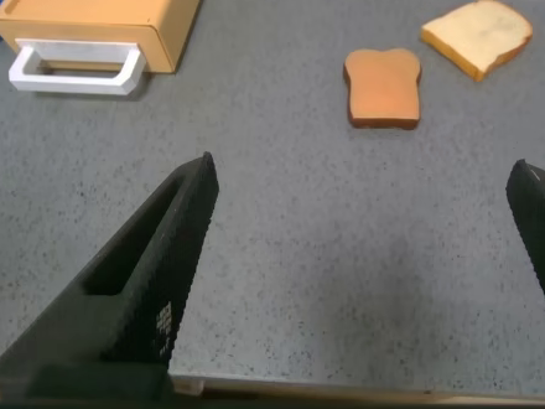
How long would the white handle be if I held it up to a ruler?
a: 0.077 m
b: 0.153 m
b

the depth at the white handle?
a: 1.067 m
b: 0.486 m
b

